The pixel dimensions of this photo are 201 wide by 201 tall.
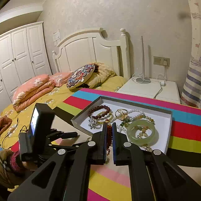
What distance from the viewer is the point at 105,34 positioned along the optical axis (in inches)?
37.47

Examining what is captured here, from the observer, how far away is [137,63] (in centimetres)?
93.6

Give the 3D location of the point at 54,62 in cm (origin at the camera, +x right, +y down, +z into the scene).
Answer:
(-99.7, -79.7, 174.6)

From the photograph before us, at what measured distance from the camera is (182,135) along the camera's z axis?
0.187 m

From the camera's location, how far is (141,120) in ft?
0.803

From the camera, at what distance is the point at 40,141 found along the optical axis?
0.134 metres

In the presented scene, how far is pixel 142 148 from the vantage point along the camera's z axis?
0.200 m

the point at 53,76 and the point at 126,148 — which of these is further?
the point at 53,76

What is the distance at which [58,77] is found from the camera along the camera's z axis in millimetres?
1416

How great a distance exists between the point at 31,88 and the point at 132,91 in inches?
46.87

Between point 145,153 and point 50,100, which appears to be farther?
point 50,100

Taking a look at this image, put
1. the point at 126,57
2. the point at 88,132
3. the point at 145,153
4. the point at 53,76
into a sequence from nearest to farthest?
1. the point at 145,153
2. the point at 88,132
3. the point at 126,57
4. the point at 53,76

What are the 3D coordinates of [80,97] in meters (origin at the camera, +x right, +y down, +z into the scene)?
(-0.105, -0.015, 0.498)

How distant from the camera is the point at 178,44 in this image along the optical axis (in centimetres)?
54.6

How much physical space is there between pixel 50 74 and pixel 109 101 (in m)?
2.274

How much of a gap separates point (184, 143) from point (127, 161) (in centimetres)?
23.7

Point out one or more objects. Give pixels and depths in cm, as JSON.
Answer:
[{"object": "white bedside table", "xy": [147, 91], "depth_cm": 69.7}]

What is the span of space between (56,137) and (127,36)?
1.061 m
